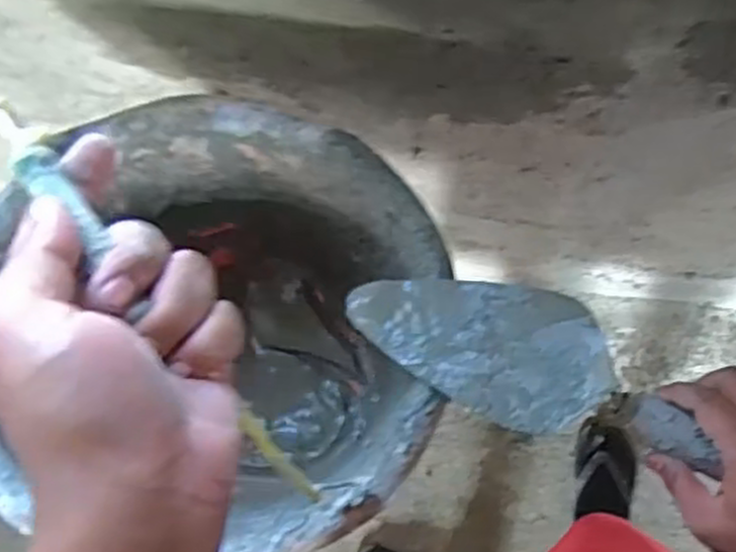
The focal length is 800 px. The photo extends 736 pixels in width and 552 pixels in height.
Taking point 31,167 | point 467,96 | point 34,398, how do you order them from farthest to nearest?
point 467,96, point 31,167, point 34,398

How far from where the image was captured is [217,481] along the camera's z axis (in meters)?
0.296

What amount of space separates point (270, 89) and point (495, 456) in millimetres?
828

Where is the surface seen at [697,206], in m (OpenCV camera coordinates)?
(0.343, -0.072, 0.795)

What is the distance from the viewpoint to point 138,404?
0.917ft

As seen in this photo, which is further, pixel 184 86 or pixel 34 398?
pixel 184 86

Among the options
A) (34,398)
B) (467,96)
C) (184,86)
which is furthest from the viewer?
(184,86)

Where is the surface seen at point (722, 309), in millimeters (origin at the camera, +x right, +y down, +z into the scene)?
(597, 54, 1258)

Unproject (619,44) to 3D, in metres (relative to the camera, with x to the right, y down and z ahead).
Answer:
(0.166, -0.147, 0.522)

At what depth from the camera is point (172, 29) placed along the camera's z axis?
24.34 inches

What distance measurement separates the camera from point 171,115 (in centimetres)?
53.8

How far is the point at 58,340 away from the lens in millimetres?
277

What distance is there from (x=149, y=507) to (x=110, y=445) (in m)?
0.023

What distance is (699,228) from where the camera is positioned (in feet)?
2.845

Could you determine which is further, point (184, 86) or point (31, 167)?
point (184, 86)

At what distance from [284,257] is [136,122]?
172 mm

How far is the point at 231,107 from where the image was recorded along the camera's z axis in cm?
53.3

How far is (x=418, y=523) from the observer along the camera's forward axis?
130.6 centimetres

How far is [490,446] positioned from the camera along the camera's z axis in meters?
1.325

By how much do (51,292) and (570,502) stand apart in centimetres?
113.3

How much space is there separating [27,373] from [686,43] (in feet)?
1.387

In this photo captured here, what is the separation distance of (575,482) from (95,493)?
1133 mm
